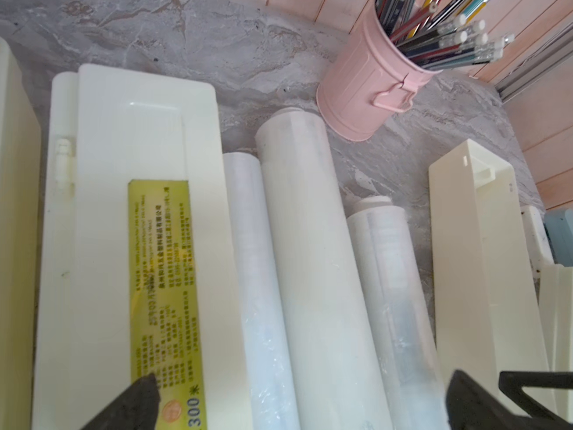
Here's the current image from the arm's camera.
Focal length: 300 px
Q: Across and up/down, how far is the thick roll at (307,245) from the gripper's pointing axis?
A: Right by 0.005m; down by 0.033m
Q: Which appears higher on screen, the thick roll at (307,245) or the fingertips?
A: The thick roll at (307,245)
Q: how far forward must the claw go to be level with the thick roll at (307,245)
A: Roughly 0.133m
